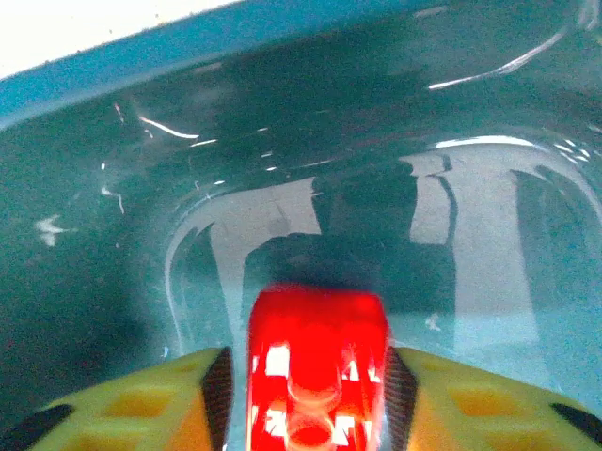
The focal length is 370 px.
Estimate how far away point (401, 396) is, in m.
0.084
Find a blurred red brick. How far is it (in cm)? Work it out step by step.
Location: (318, 357)
Edge pixels: (248, 366), (385, 369)
Size in pixels = √((385 − 248)² + (369 − 366)²) = 137 px
True size ≈ 3.3 cm
Distance from the camera = focal length × true size / size in pixels = 370 × 3.3 / 137 = 8.9 cm
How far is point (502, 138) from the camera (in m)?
0.090
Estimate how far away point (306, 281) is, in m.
0.109
